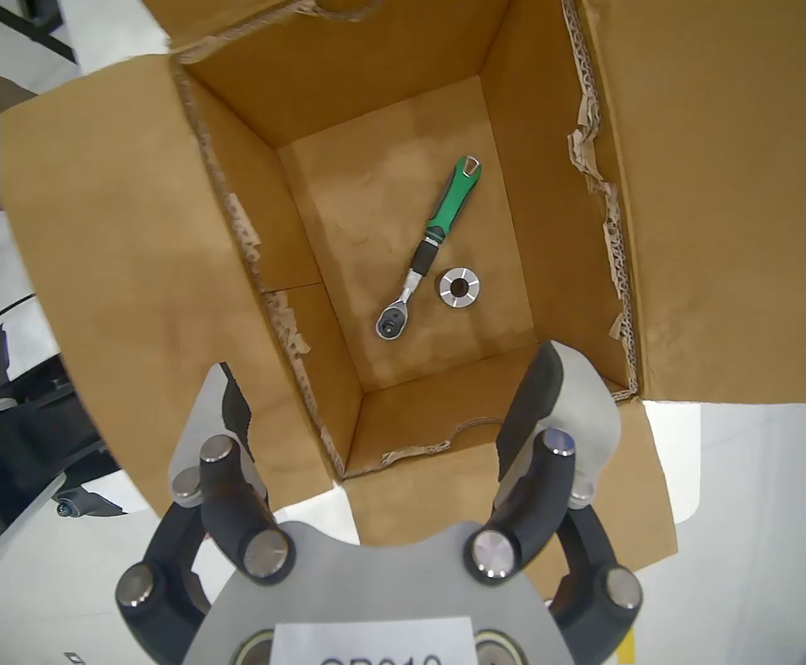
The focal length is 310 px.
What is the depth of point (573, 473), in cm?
7.2
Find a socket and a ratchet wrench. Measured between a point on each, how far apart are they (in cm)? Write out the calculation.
Socket: pixel (459, 287), depth ≈ 31.0 cm
Ratchet wrench: pixel (431, 242), depth ≈ 32.0 cm
Offset in the image plane ≈ 5.7 cm
Depth offset = 32.0 - 31.0 = 1.0 cm
Total distance = sqrt(offset in the image plane^2 + depth offset^2) = sqrt(5.7^2 + 1.0^2) = 5.8 cm
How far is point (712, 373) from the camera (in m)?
0.178
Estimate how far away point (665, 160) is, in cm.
15.6
